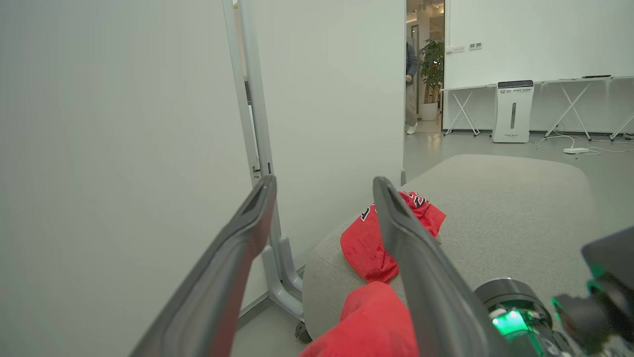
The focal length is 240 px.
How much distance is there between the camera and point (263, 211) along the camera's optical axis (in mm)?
85

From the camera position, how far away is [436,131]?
4094 mm

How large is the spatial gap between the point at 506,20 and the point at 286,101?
3.58m

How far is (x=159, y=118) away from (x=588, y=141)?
156.45 inches

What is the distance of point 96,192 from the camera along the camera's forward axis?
0.45 meters

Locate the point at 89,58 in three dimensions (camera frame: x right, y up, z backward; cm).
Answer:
(-41.1, 20.4, -41.7)

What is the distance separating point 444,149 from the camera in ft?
9.87

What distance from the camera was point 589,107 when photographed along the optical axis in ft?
8.68

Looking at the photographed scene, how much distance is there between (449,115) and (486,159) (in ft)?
10.02

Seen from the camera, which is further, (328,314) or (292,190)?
(292,190)

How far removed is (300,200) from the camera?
2.832ft

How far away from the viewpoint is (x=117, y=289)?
49.1 cm

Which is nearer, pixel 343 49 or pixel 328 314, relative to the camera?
pixel 328 314

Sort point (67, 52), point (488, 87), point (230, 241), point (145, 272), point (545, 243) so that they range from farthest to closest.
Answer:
point (488, 87), point (145, 272), point (545, 243), point (67, 52), point (230, 241)

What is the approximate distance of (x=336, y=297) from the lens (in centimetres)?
49.0

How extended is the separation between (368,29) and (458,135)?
321.0 cm

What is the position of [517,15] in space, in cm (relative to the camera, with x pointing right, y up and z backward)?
(238.3, 185.9, -277.3)

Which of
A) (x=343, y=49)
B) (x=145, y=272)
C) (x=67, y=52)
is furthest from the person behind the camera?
(x=343, y=49)

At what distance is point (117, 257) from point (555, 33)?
4.15 metres

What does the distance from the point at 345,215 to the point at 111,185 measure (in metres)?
0.82

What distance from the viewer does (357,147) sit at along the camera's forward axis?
1.08 m

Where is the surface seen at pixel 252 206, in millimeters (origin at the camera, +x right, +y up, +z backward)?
(-24, -13, -88)
